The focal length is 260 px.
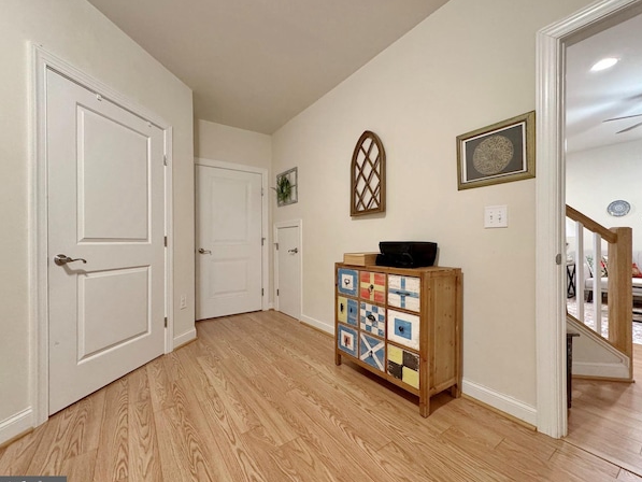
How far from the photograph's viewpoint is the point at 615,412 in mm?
1355

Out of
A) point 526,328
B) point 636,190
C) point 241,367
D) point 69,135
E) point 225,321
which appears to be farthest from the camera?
point 636,190

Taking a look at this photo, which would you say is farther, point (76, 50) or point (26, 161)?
point (76, 50)

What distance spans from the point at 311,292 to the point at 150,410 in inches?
66.6

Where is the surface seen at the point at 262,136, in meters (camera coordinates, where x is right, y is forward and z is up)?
(-0.78, 3.61, 1.42)

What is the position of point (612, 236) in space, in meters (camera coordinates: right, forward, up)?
(2.07, 1.81, 0.03)

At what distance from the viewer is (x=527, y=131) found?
1280 millimetres

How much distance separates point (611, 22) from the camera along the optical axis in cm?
109

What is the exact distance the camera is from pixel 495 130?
1.40 meters

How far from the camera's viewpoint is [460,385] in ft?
5.04

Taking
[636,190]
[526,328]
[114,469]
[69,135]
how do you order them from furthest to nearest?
1. [636,190]
2. [69,135]
3. [526,328]
4. [114,469]

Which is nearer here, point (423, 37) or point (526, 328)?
point (526, 328)

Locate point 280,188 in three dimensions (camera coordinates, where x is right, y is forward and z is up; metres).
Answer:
(-0.51, 3.34, 0.65)

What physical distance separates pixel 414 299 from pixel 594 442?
0.97 metres

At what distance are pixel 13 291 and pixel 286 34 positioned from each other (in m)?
2.21

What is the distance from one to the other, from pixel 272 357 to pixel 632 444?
201 cm

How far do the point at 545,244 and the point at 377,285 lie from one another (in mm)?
856

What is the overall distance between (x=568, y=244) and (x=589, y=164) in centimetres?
149

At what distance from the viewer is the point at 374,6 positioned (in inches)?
65.6

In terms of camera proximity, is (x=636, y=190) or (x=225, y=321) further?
(x=636, y=190)

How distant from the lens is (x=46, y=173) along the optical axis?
1.44 meters

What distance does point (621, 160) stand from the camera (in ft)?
13.9

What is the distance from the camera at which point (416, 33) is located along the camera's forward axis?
1799 mm
